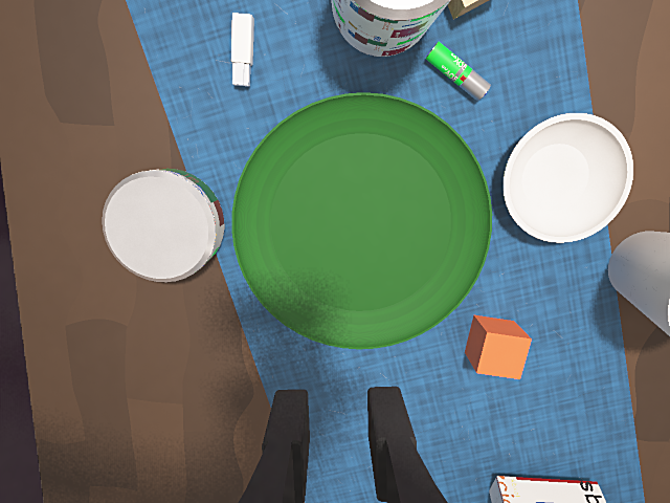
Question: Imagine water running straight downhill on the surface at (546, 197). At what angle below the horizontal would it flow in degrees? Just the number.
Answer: 0

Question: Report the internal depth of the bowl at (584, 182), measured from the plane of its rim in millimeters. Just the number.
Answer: 20

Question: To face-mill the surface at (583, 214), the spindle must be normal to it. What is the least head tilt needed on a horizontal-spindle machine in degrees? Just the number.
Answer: 48

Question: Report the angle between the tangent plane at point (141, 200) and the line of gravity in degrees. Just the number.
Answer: 90

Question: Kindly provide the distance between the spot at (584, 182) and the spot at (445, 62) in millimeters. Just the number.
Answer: 144

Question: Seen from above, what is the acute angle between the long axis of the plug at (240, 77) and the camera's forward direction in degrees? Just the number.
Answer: 2

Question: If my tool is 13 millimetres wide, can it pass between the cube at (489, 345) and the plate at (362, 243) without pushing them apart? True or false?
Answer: True.

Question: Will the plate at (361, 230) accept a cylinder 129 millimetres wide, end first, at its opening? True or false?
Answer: True.

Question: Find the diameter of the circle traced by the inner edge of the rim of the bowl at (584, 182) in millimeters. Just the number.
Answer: 85

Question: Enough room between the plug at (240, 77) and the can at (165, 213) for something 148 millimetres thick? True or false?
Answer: False.

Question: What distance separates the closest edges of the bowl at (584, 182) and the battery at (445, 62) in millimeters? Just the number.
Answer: 41

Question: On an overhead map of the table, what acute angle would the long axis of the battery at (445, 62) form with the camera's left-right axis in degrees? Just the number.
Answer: 36

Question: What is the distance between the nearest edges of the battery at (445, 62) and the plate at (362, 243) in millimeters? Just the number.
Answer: 29

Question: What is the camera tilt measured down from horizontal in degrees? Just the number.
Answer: 76

